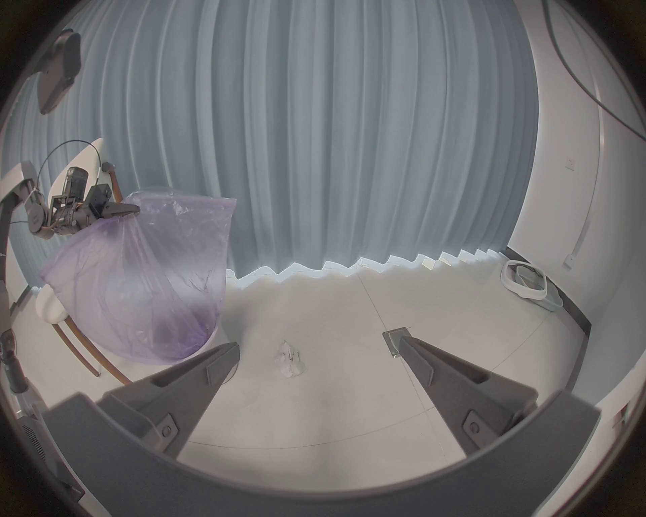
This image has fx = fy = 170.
closer one? the spot at pixel [467, 259] / the spot at pixel [450, 211]
=> The spot at pixel [450, 211]
closer one? the spot at pixel [387, 225] / the spot at pixel [407, 111]
=> The spot at pixel [407, 111]
Report the depth value at the spot at pixel [414, 303]. Round it.
=> 76 cm
